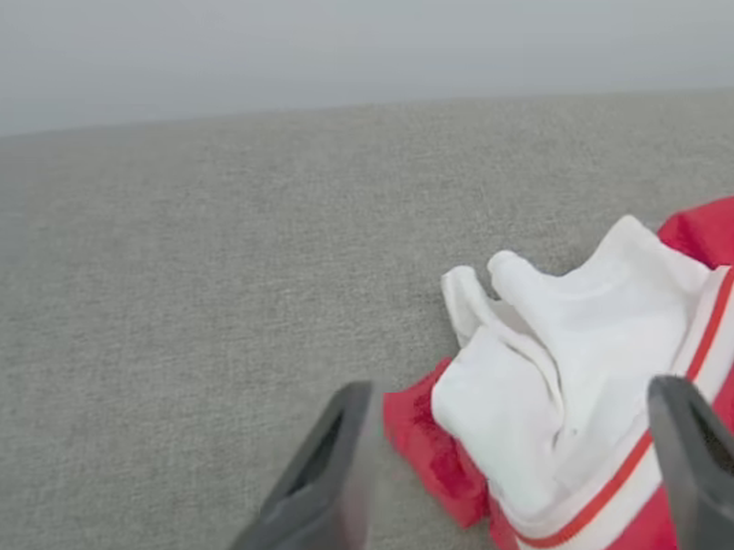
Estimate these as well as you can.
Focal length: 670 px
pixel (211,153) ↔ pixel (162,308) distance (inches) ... 4
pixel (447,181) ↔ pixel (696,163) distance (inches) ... 5
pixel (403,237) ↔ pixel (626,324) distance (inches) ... 5
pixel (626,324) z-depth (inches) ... 8
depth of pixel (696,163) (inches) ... 13
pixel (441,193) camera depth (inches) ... 13
